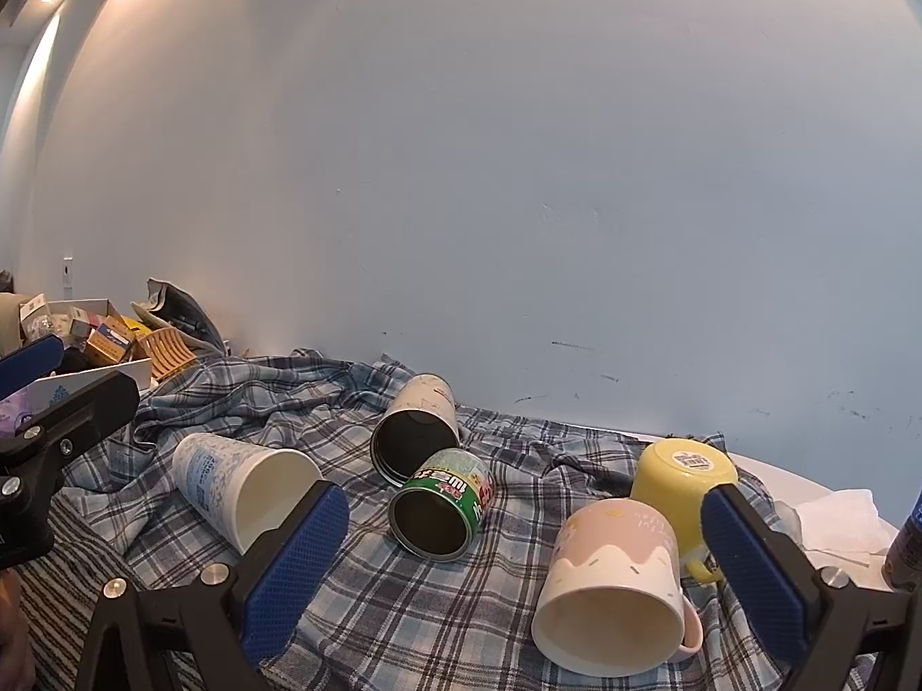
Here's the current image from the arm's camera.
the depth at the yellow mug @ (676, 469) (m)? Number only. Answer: 0.288
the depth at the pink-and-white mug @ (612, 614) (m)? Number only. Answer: 0.185
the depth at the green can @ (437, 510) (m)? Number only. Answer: 0.287
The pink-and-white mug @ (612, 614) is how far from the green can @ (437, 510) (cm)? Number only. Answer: 14.9
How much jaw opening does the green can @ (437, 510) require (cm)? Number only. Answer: 6.0
